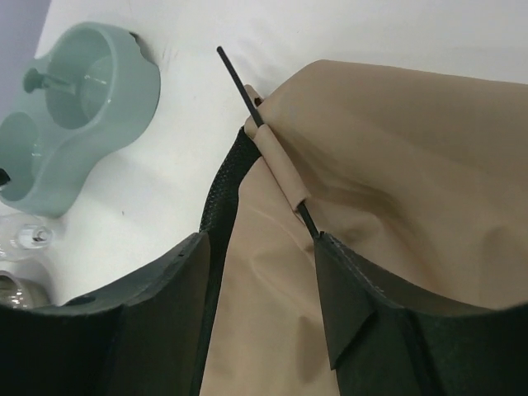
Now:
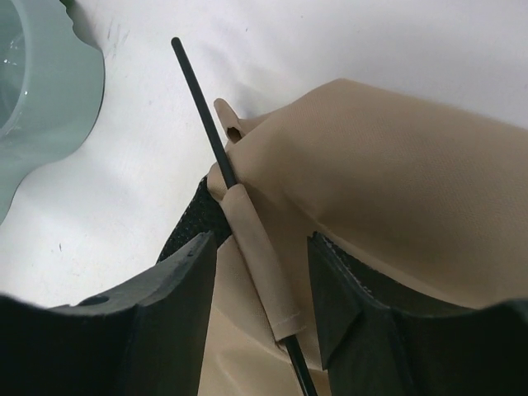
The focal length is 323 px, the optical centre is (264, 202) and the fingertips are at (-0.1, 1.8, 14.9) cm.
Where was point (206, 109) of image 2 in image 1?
[241, 85]
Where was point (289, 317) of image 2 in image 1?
[300, 189]
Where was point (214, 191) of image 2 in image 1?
[249, 132]
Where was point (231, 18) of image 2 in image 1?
[251, 37]
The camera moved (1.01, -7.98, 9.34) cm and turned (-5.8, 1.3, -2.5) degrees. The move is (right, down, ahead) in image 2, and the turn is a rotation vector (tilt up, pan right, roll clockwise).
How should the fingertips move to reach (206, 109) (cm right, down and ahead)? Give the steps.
Match in image 1: (241, 85)
Lens distortion: small
Corrected for the turn = (241, 85) rotated by (5.8, -1.3, 2.5) degrees = (239, 45)
Disparity in y = 45 - 109 = -64 px
Pixels from centre = 45 - 202 = -157 px
Depth = (focal length · move down - pixels from centre · move ahead) / disparity = (323 · (-7.98) - (-157) · 9.34) / (-64) = (-2577.54 - (-1466.38)) / (-64) = -1111.16 / (-64) = 17.4 cm
Right of the camera = (x - centre x) · depth / focal length = (206 - 264) · 17.4 / 323 = -3.1 cm
Down from the camera = (y - centre y) · depth / focal length = (109 - 202) · 17.4 / 323 = -5.0 cm
Offset = (right, down, depth) - fingertips = (-3.1, -5.0, 17.4) - (-0.1, 1.8, 14.9) = (-3.0, -6.8, 2.5) cm
Would closing now pinch that exact spot? no
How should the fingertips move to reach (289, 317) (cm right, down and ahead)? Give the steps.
Match in image 1: (300, 189)
Lens distortion: small
Corrected for the turn = (300, 189) rotated by (5.8, -1.3, 2.5) degrees = (294, 158)
Disparity in y = 158 - 317 = -159 px
Pixels from centre = 158 - 202 = -44 px
Depth = (focal length · move down - pixels from centre · move ahead) / disparity = (323 · (-7.98) - (-44) · 9.34) / (-159) = (-2577.54 - (-410.96)) / (-159) = -2166.58 / (-159) = 13.6 cm
Right of the camera = (x - centre x) · depth / focal length = (289 - 264) · 13.6 / 323 = 1.1 cm
Down from the camera = (y - centre y) · depth / focal length = (317 - 202) · 13.6 / 323 = 4.8 cm
Offset = (right, down, depth) - fingertips = (1.1, 4.8, 13.6) - (-0.1, 1.8, 14.9) = (1.2, 3.0, -1.3) cm
Would closing now pinch that exact spot? maybe
